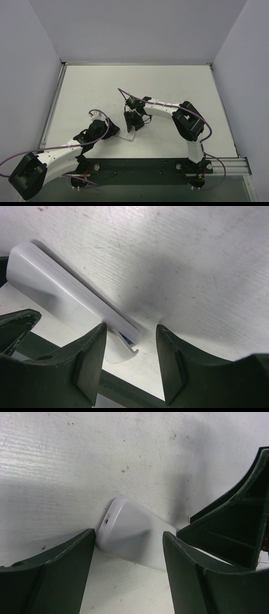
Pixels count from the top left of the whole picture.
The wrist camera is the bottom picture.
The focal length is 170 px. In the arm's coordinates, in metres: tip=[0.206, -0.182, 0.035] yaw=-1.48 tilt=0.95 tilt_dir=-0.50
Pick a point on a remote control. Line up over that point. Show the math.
Remote control: at (134, 538)
Where the gripper would land: (126, 533)
Gap right in the picture ≈ 0.010 m
Gap up in the picture ≈ -0.006 m
Picture right, in the arm's axes = (cos(yaw), sin(yaw)) = (cos(-1.48), sin(-1.48)) = (0.091, -0.996)
Picture up, in the arm's axes = (-sin(yaw), cos(yaw)) = (0.996, 0.091)
Move = gap right · picture right + gap up · picture up = 0.010 · (0.091, -0.996) + (-0.006) · (0.996, 0.091) = (-0.005, -0.011) m
Target = tip + move = (0.206, -0.182) + (-0.005, -0.011) = (0.201, -0.193) m
Length of the move = √((-0.005)² + (-0.011)²) = 0.012 m
Lined up already (within 0.02 m)? 0.012 < 0.02, so yes
